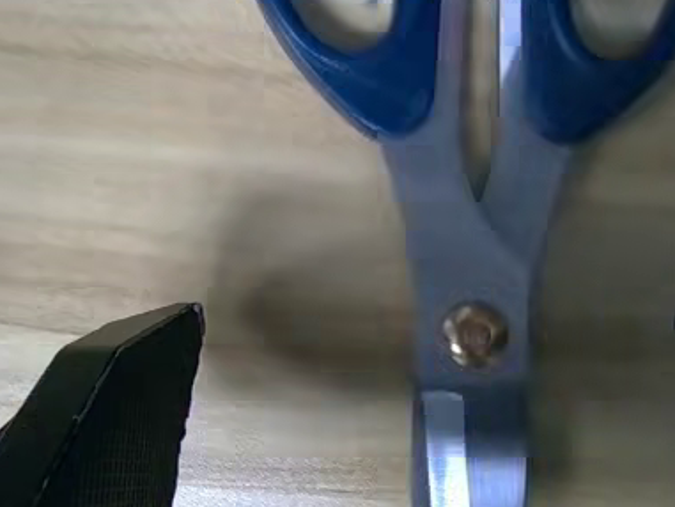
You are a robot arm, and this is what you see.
**distance from camera to pixel <516, 46>?**
104mm

**Given 200mm, is pixel <89, 179> nearer the camera than that?**
yes

**In the actual world, pixel <229, 279> is how far from pixel <89, 179>?**
28mm

**Pick the nearer of pixel <229, 279> and pixel <62, 428>.**
pixel <62, 428>

**Pixel <75, 424> closer than 150mm to the lens?**
yes

**How far is pixel <481, 29> from me, looking through this camera?**
107mm

